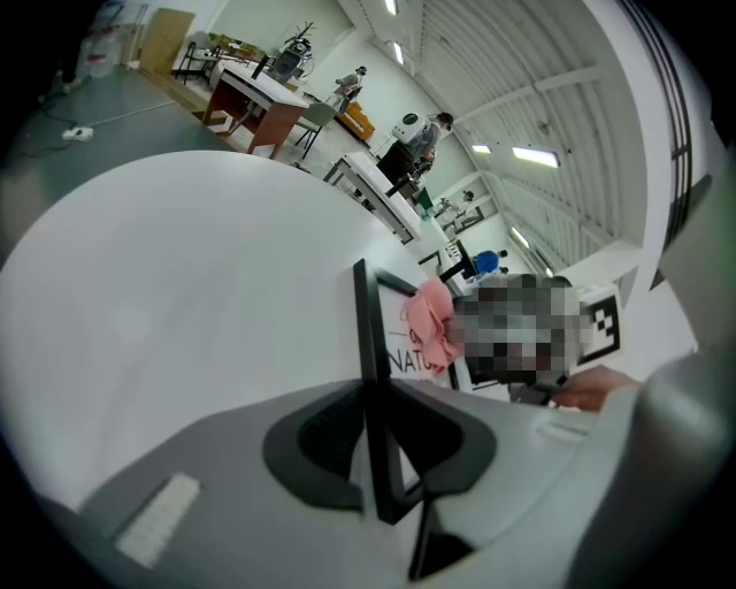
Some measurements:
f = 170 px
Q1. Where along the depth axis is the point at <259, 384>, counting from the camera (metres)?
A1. Approximately 0.071 metres

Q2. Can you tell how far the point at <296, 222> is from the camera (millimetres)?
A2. Approximately 130 millimetres

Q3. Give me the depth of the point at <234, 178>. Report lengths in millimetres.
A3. Approximately 97 millimetres

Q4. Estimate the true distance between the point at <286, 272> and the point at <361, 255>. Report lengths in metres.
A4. Approximately 0.088 metres

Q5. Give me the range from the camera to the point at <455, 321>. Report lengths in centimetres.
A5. Approximately 19.0 centimetres

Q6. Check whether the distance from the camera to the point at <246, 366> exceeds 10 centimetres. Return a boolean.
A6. False

